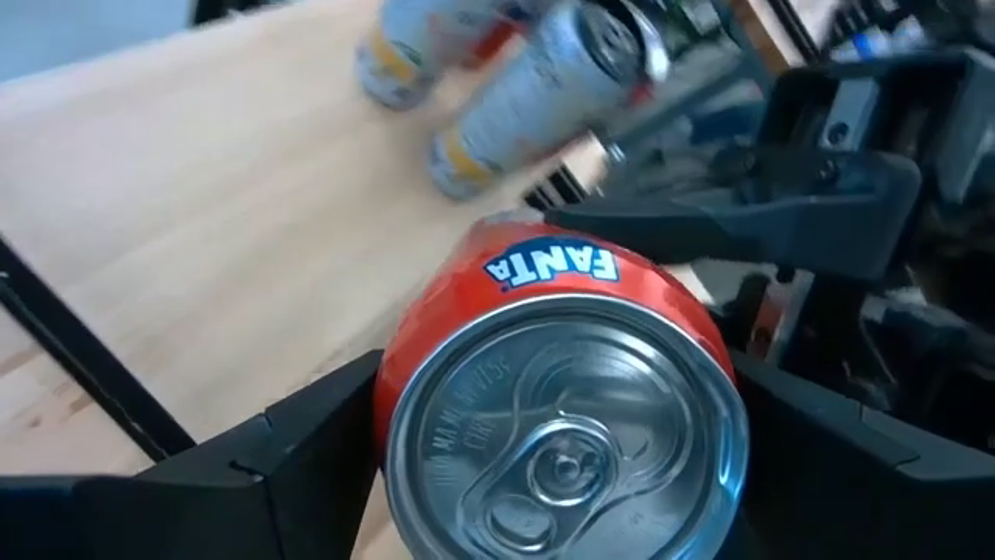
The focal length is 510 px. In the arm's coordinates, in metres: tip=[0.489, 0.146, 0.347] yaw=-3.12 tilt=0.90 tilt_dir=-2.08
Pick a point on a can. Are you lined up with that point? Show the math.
Can: pixel (562, 420)
Going straight down, the gripper lands at: (547, 372)
Offset right in the image ≈ -0.016 m (measured in the arm's xy plane; from this camera angle, the point appears right of the landing spot)
Offset up in the image ≈ -0.014 m
Image right, in the arm's axes = (cos(yaw), sin(yaw)) = (cos(-3.12), sin(-3.12)) = (-1.000, -0.022)
Image up, in the arm's axes = (-sin(yaw), cos(yaw)) = (0.022, -1.000)
Move = offset right · image right + offset up · image up = -0.016 · (-1.000, -0.022) + (-0.014) · (0.022, -1.000) = (0.016, 0.014) m
Target = tip + move = (0.489, 0.146) + (0.016, 0.014) = (0.505, 0.160) m
Distance to move = √(0.016² + 0.014²) = 0.021 m
Lined up (within 0.02 m)? 0.021 ≥ 0.02, so no
